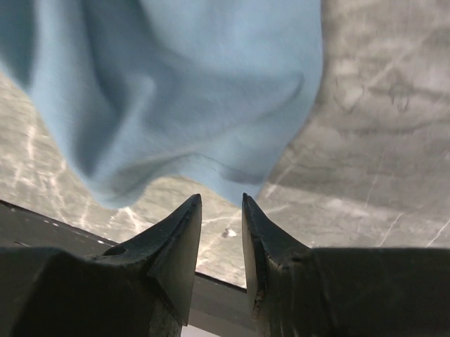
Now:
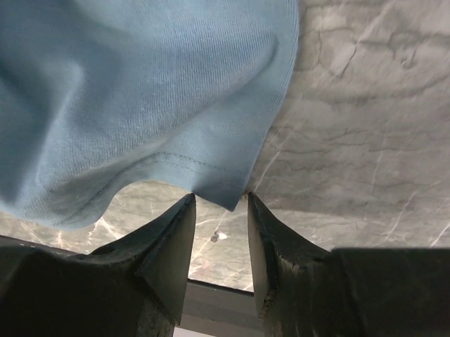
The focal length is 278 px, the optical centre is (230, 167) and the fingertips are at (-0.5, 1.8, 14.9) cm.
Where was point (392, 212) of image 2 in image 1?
[382, 228]
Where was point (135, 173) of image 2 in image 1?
[170, 167]
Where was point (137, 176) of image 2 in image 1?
[170, 171]
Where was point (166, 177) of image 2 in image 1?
[193, 175]
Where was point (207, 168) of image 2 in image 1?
[229, 171]
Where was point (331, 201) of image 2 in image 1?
[331, 212]
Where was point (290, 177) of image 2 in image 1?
[299, 188]
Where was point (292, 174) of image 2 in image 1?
[301, 185]
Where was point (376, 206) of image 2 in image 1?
[368, 221]
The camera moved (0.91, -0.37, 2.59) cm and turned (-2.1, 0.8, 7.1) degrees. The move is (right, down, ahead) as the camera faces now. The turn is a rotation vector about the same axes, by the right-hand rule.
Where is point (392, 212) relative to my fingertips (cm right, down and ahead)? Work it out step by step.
Match in image 1: (382, 228)
Lens distortion: small
With the camera's turn undone = (382, 228) rotated by (2.1, -0.8, -7.1) degrees = (382, 198)
Shift in y = 198 − 212 = -14 px
Pixels from centre = 198 − 167 = 31 px
Depth = (focal length × move down − pixels from centre × move ahead) ÷ shift = (278 × (-0.37) − 31 × 2.59) ÷ (-14) = (-102.86 − 80.29) ÷ (-14) = -183.15 ÷ (-14) = 13.1 cm
Right of the camera = (x − centre x) × depth ÷ focal length = (392 − 230) × 13.1 ÷ 278 = 7.6 cm
Down from the camera = (y − centre y) × depth ÷ focal length = (212 − 167) × 13.1 ÷ 278 = 2.1 cm
From the fingertips = (right, down, depth) − fingertips = (7.6, 2.1, 13.1) − (-0.5, 1.8, 14.9) = (8.1, 0.3, -1.8) cm
Would the fingertips close on that exact spot? no
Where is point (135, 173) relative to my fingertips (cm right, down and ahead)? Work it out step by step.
Match in image 1: (170, 167)
Lens distortion: small
With the camera's turn undone = (170, 167) rotated by (2.1, -0.8, -7.1) degrees = (166, 165)
Shift in x = 166 − 135 = 31 px
Pixels from centre = 166 − 230 = -64 px
Depth = (focal length × move right − pixels from centre × move ahead) ÷ shift = (278 × 0.91 − (-64) × 2.59) ÷ 31 = (252.98 − (-165.76)) ÷ 31 = 418.74 ÷ 31 = 13.5 cm
Right of the camera = (x − centre x) × depth ÷ focal length = (135 − 230) × 13.5 ÷ 278 = -4.6 cm
Down from the camera = (y − centre y) × depth ÷ focal length = (173 − 167) × 13.5 ÷ 278 = 0.3 cm
From the fingertips = (right, down, depth) − fingertips = (-4.6, 0.3, 13.5) − (-0.5, 1.8, 14.9) = (-4.1, -1.5, -1.4) cm
Would the fingertips close on that exact spot? no
